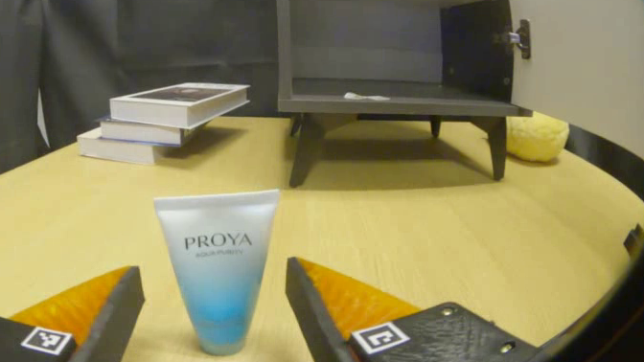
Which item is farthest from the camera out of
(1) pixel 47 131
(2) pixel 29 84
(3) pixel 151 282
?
(1) pixel 47 131

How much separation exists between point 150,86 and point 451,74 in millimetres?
818

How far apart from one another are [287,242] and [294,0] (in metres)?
0.524

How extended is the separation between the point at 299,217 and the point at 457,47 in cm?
51.3

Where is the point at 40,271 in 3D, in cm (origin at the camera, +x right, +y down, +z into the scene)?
(-24.7, 12.1, 19.1)

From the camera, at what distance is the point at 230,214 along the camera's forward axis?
12.2 centimetres

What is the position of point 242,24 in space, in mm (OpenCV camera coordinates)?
(-188, -472, 696)

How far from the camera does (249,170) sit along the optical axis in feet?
1.612

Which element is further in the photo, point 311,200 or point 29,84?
point 29,84

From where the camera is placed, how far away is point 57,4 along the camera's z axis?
527mm

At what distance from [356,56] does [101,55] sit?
76.2 cm

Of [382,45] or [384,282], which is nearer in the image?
[384,282]

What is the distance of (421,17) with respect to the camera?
579 millimetres

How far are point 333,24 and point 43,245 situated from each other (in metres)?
0.656

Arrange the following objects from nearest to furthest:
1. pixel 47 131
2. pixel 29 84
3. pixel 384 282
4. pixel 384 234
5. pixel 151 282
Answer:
1. pixel 151 282
2. pixel 384 282
3. pixel 384 234
4. pixel 29 84
5. pixel 47 131

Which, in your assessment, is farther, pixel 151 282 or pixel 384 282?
pixel 384 282

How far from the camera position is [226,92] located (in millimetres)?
543

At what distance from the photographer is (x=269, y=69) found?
2.519ft

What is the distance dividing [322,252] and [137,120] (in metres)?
0.373

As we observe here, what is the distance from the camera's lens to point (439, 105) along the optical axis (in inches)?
15.41

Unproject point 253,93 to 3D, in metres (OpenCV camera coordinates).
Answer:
(-0.184, -0.275, 0.796)

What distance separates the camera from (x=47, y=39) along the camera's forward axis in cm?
56.8

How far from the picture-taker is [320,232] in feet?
1.133
